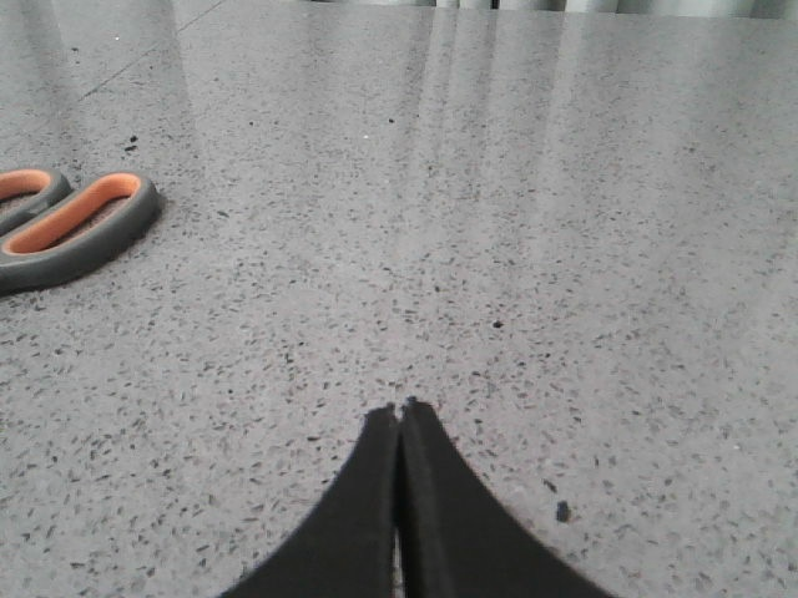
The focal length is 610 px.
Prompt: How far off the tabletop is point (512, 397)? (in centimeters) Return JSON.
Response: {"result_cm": 0.0}

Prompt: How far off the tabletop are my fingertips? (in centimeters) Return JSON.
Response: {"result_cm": 3.9}

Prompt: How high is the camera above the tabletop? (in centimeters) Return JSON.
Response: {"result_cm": 13.5}

